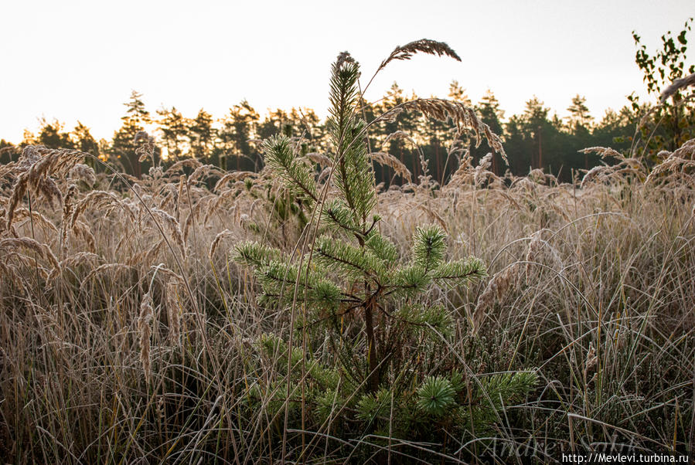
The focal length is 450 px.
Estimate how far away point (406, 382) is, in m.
1.08
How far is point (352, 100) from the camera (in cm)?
93.4
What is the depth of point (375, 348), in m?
1.04
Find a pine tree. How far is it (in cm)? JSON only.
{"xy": [361, 282], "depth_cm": 98.8}
